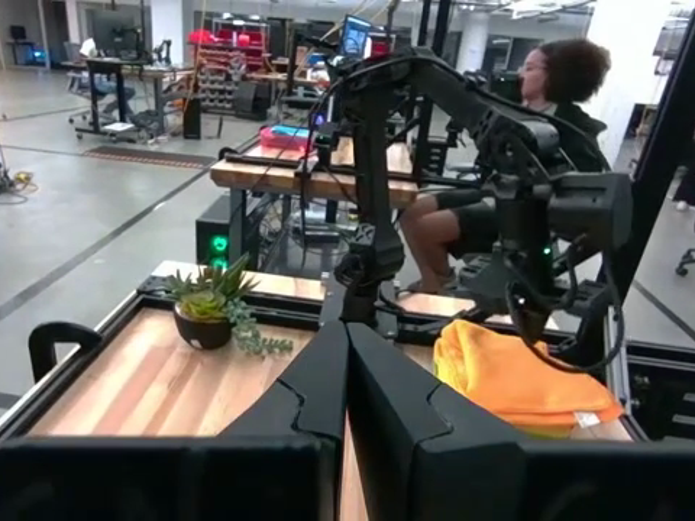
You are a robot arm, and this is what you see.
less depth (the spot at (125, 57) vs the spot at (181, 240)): the spot at (181, 240)
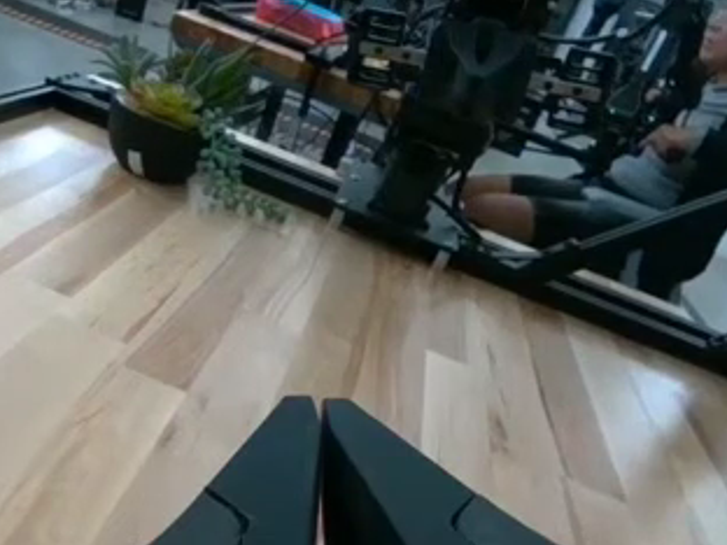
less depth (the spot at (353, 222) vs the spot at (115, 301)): the spot at (115, 301)
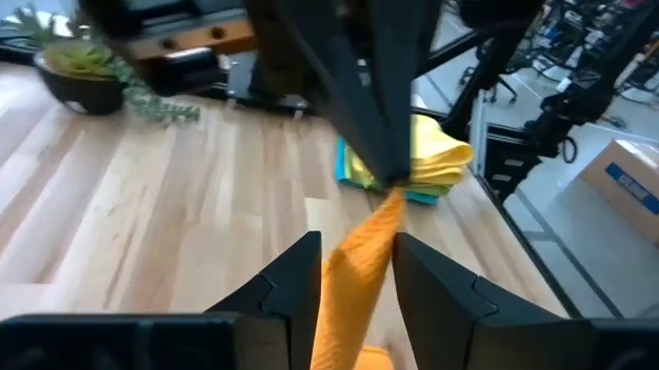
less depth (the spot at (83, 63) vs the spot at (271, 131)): the spot at (83, 63)
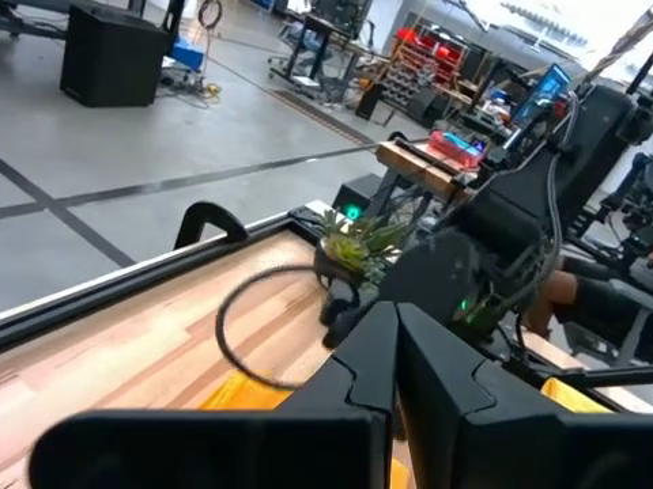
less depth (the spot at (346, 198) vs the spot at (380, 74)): the spot at (346, 198)
